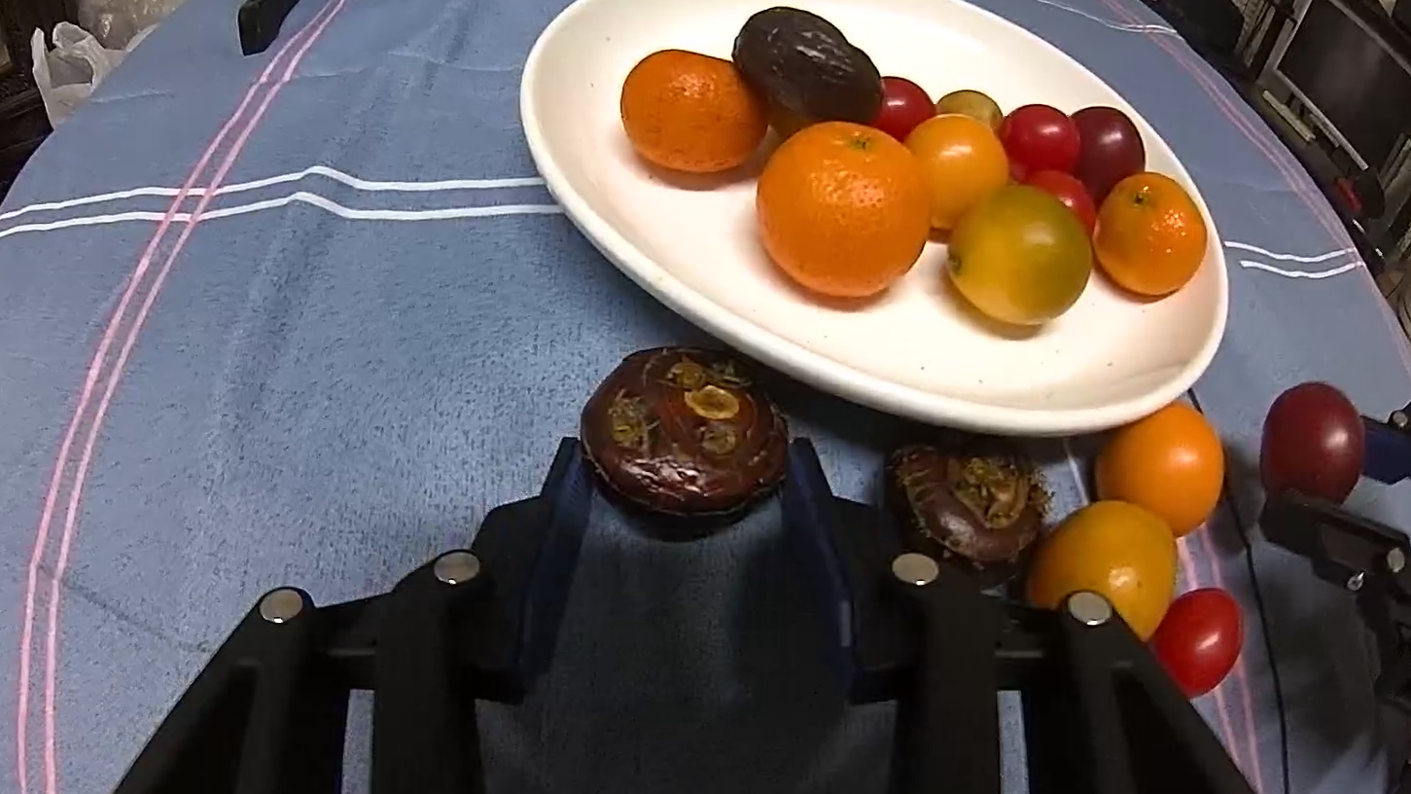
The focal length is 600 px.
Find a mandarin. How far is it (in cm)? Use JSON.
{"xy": [840, 193], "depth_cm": 13.2}
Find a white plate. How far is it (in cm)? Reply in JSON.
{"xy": [1111, 359], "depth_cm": 14.3}
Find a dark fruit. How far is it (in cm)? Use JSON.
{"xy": [1111, 140], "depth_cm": 16.9}
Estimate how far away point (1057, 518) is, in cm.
12.4
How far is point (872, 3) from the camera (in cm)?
25.8
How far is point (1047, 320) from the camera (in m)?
0.142
